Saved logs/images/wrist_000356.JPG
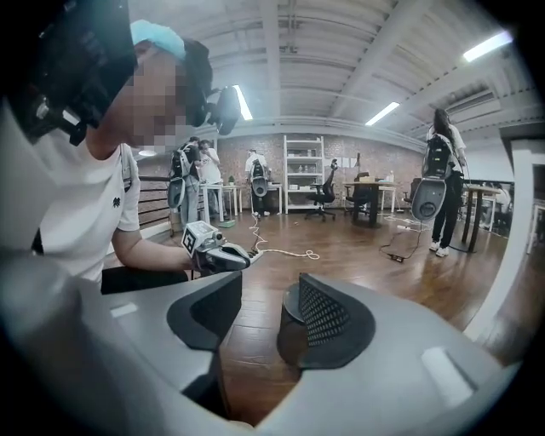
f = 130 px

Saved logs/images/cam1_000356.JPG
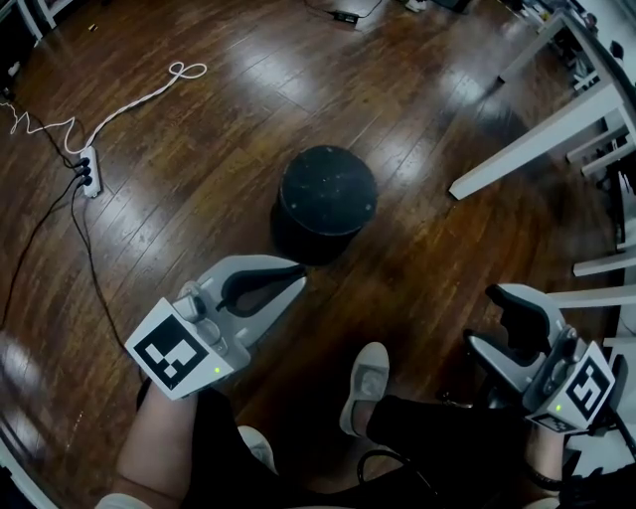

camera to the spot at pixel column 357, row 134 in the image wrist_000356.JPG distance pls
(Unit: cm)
roughly 318 cm

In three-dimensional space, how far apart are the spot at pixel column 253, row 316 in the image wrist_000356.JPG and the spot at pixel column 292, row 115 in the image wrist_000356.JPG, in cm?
roughly 410 cm

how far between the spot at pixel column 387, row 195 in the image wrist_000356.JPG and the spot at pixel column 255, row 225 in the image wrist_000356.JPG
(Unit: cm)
roughly 411 cm

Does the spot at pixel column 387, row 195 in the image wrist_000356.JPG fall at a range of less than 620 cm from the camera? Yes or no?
yes

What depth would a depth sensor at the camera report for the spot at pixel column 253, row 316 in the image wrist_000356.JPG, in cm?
roughly 52 cm

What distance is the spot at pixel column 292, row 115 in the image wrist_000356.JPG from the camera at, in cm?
roughly 301 cm

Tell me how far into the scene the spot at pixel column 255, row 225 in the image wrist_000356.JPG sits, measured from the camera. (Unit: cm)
roughly 217 cm

